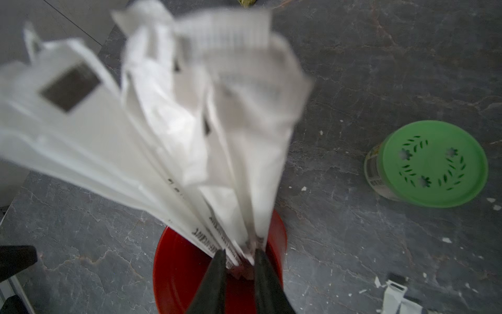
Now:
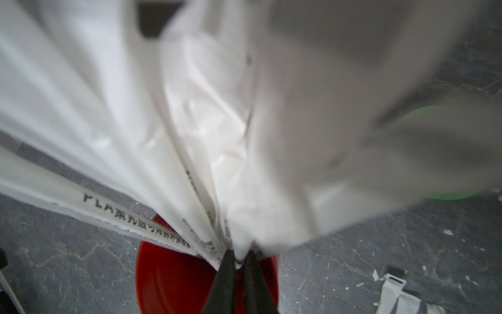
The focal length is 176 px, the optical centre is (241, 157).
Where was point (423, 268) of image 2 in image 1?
[424, 275]
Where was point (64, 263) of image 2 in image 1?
[76, 268]
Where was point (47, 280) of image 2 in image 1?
[59, 284]
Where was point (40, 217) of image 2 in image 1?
[55, 223]
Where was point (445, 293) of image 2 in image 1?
[446, 301]
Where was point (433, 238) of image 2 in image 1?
[432, 246]
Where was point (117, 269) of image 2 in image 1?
[127, 273]
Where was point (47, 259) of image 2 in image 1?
[60, 263]
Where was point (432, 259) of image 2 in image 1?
[432, 266]
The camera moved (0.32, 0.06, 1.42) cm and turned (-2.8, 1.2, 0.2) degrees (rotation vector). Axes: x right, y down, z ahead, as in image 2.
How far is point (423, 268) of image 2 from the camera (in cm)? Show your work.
Same point in image 1: (424, 275)
Lens distortion: small, but non-square pixels can throw off triangulation
Depth by eye ≈ 16.4 cm
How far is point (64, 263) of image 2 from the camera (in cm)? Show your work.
Same point in image 1: (76, 268)
Lens distortion: small, but non-square pixels can throw off triangulation
Depth by eye ≈ 27.8 cm
